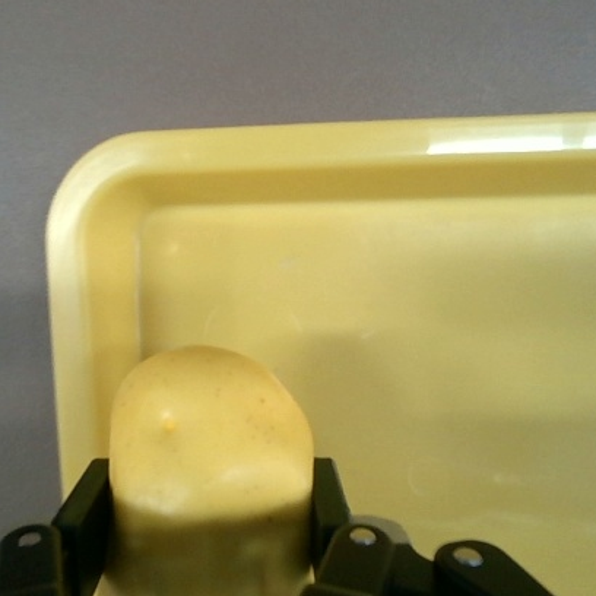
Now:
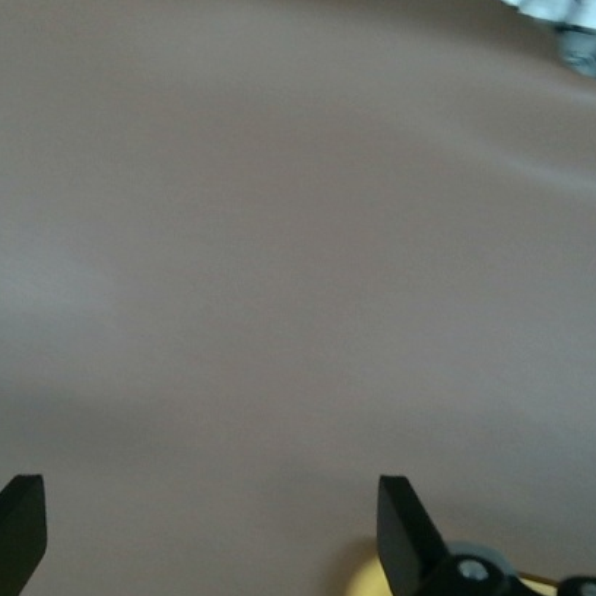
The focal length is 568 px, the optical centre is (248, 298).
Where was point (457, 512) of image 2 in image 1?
[199, 78]
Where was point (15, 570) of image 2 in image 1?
on the gripper
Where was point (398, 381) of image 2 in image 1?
out of view
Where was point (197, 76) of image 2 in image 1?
out of view
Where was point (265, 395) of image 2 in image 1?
out of view
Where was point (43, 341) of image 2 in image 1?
out of view
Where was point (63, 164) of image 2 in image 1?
out of view
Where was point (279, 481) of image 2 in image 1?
out of view
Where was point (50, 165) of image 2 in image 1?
out of view
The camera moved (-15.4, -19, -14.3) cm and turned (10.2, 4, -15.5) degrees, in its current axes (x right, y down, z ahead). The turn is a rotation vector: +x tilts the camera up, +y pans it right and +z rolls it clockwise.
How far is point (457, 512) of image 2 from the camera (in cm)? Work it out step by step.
Same point in image 1: (199, 78)
Lens distortion: small
Without the rotation = (199, 78) rotated by (-10.2, -4, 15.5) degrees = (207, 176)
Shift in y = 176 - 512 = -336 px
Pixels from centre = 176 - 298 = -122 px
Depth = (focal length × move down - pixels from centre × move ahead) / shift = (568 × (-19) - (-122) × (-14.3)) / (-336) = (-10792 - 1744.6) / (-336) = -12536.6 / (-336) = 37.3 cm
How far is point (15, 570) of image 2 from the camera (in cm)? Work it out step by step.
Same point in image 1: it moves with the camera, so can't triangulate
Depth ≈ 13.3 cm
